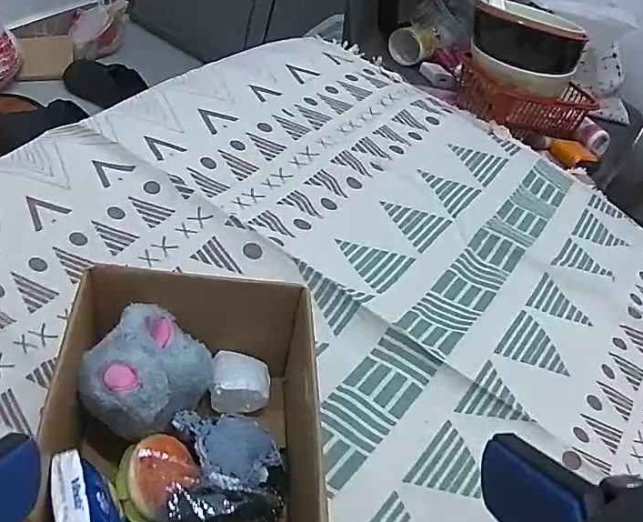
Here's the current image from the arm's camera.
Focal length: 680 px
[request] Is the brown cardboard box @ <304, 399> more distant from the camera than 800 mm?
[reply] No.
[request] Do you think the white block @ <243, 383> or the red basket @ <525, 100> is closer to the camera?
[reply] the white block
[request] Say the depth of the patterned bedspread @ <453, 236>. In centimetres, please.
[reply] Roughly 67.3 cm.
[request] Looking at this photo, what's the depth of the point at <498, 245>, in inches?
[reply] It's roughly 26.9 in from the lens.
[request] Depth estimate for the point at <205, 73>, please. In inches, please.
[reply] Close to 30.8 in.
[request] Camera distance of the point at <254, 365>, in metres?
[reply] About 0.468 m from the camera.
